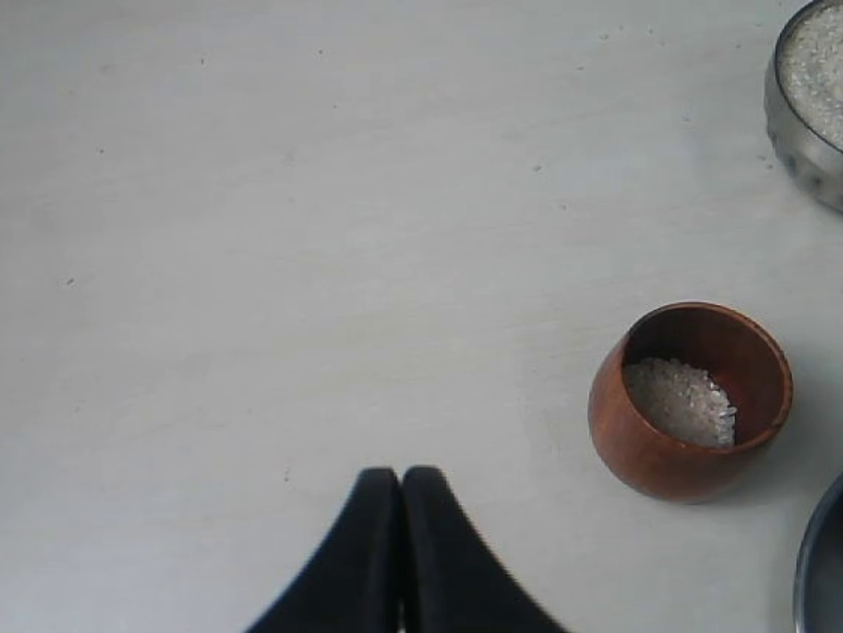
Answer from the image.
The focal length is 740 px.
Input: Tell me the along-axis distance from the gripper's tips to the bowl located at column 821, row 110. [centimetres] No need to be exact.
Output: 30 cm
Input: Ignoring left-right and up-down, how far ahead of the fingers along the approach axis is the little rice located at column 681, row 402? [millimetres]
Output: 213 mm
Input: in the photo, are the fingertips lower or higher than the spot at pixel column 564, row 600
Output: higher
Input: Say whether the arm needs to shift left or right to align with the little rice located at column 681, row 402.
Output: right
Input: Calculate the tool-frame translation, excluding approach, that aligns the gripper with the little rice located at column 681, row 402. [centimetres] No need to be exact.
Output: right by 13 cm, then down by 8 cm
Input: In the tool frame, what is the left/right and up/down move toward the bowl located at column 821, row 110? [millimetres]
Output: right by 219 mm, then up by 41 mm
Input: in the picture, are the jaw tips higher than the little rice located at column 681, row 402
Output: no
